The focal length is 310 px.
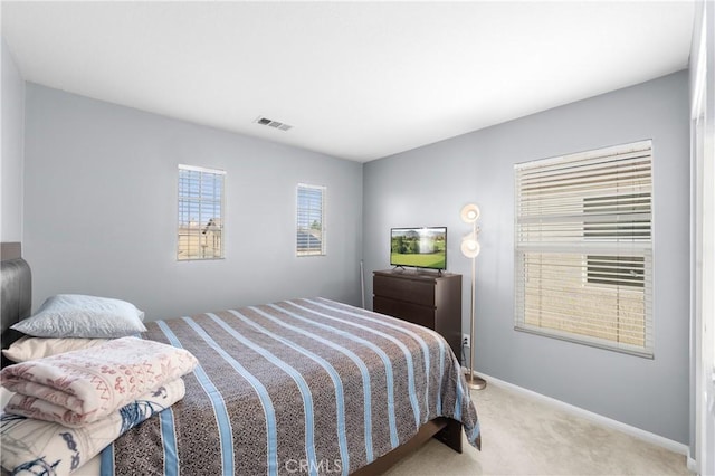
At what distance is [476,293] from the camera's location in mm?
3348

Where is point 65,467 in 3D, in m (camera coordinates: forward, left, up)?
(0.94, 0.89, -0.70)

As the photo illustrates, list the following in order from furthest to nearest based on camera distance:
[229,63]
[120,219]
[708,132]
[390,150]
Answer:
[390,150]
[120,219]
[229,63]
[708,132]

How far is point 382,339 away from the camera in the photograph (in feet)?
6.75

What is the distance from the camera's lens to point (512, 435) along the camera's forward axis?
2293 millimetres

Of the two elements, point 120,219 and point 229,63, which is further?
point 120,219

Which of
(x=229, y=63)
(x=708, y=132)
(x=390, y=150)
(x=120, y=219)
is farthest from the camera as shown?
(x=390, y=150)

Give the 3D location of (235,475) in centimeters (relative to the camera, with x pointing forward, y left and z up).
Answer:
(122, 48, -94)

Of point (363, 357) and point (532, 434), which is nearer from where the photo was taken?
point (363, 357)

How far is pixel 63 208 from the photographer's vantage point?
102 inches

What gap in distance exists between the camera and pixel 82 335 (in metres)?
1.62

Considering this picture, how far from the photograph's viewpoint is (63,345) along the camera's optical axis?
1.54m

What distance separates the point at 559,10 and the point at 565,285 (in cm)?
215

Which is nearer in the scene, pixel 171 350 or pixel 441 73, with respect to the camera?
pixel 171 350

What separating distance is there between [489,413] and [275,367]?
198 cm

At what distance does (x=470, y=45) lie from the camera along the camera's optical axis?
6.25ft

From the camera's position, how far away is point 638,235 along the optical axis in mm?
2371

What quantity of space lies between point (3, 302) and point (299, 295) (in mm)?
2829

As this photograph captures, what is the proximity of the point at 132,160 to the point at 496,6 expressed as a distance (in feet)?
10.4

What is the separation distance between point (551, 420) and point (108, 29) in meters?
4.11

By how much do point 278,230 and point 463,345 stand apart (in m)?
2.57

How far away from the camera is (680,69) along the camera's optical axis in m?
2.16

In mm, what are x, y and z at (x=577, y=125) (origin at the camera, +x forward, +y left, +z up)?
(2660, -1891, 967)
